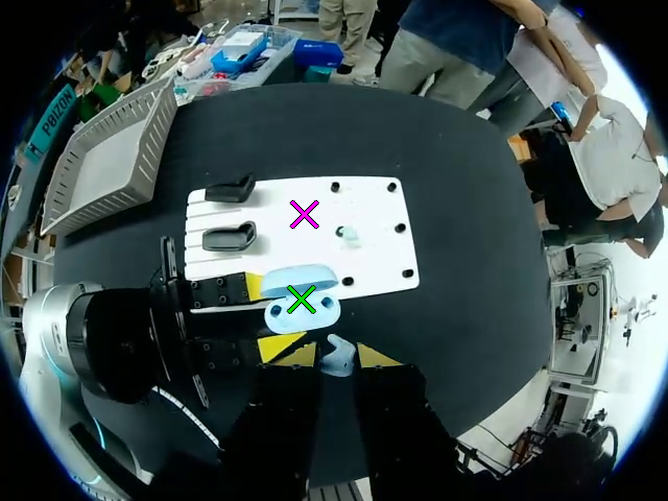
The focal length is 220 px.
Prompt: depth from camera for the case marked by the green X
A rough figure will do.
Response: 14 cm

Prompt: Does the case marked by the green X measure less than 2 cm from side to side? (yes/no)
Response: no

